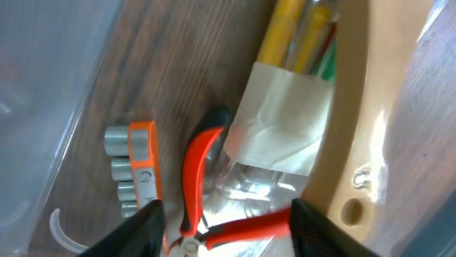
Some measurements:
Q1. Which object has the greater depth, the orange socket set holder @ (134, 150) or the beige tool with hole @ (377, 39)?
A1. orange socket set holder

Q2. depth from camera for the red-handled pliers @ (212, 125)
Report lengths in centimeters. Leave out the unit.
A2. 13.1

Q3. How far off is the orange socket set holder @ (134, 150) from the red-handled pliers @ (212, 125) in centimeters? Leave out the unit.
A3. 4.4

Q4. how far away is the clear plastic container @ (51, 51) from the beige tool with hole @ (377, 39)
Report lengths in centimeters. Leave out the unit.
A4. 13.4

